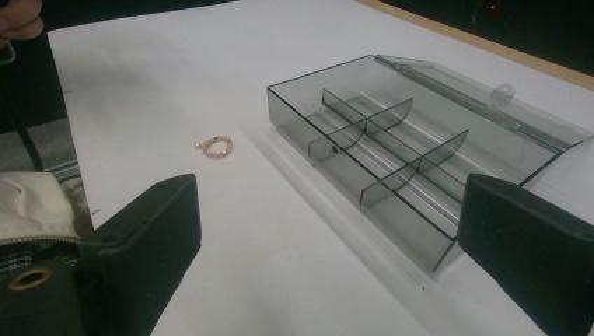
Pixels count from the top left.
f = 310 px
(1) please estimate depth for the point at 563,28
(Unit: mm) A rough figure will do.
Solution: 1294 millimeters
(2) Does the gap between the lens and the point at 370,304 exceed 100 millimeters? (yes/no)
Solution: Yes
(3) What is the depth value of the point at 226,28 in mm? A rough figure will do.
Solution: 471 millimeters
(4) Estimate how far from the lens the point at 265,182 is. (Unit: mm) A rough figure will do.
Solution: 239 millimeters
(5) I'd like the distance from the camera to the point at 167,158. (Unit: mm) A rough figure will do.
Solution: 255 millimeters
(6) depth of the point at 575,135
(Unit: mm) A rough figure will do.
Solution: 285 millimeters
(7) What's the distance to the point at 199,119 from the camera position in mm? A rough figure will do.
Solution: 297 millimeters
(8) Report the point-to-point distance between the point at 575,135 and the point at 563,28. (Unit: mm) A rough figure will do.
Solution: 1455 millimeters
